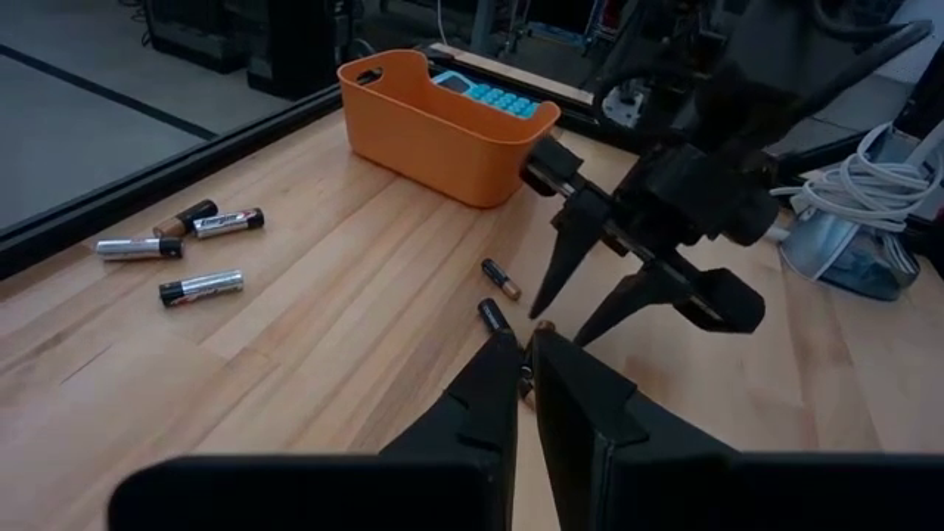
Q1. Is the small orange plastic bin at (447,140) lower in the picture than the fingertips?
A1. no

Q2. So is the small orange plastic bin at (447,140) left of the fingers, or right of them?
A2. left

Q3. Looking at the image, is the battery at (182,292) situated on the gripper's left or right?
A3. left

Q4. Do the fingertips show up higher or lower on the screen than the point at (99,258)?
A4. lower

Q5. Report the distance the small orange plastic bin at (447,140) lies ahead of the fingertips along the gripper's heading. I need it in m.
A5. around 0.342 m

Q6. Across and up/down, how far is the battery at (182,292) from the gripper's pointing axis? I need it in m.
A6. 0.200 m left and 0.063 m down

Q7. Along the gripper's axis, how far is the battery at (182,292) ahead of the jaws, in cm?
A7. around 18.6 cm

